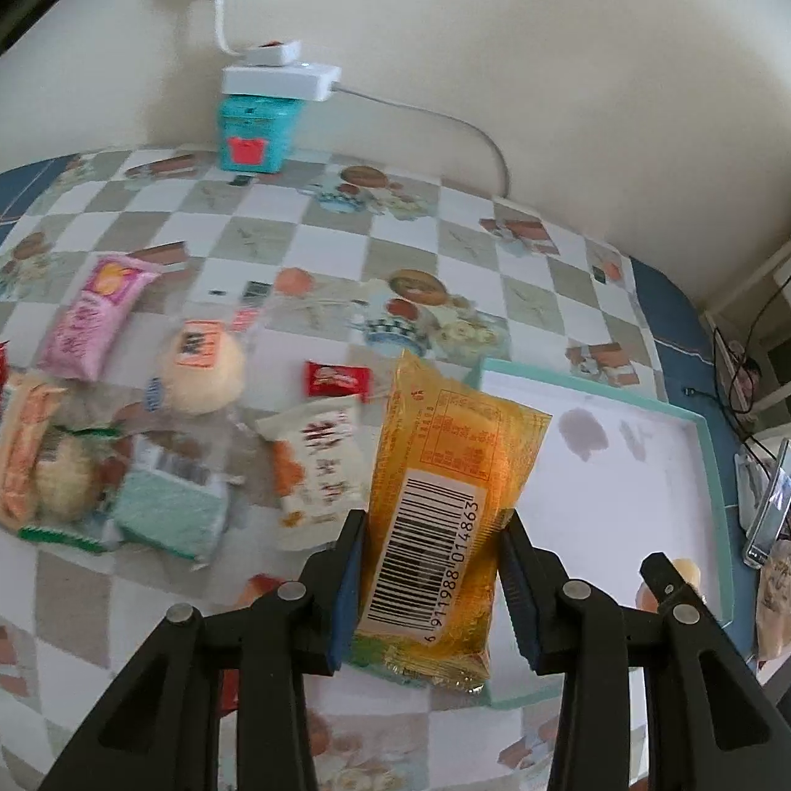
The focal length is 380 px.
Prompt: Across, is the orange snack packet at <456, 456> bigger than 1.9 centimetres?
Response: Yes

Prompt: Identify whichever of the teal box at <254, 125> and the orange snack packet at <456, 456> lies farther from the camera.
Response: The teal box

